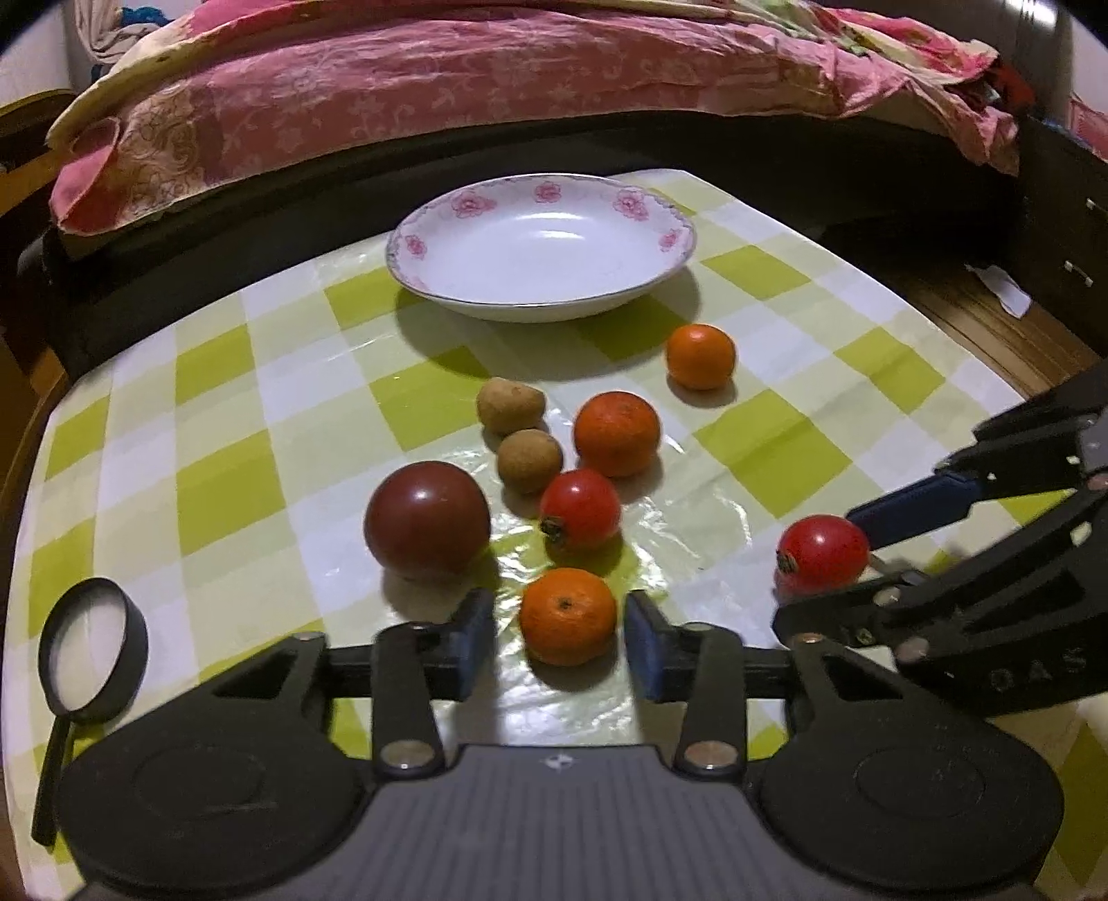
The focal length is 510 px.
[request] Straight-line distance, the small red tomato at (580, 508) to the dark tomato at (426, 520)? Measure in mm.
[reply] ~51 mm
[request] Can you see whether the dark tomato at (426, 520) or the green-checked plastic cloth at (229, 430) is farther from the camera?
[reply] Farther: the green-checked plastic cloth
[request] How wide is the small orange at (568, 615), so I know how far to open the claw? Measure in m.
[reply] I'd put it at 0.030 m.
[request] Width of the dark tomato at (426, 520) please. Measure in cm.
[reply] Looks like 4.1 cm.
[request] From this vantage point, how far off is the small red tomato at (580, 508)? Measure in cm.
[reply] Somewhere near 17.2 cm.
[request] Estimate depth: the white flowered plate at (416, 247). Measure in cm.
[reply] I'd say 29.4 cm.
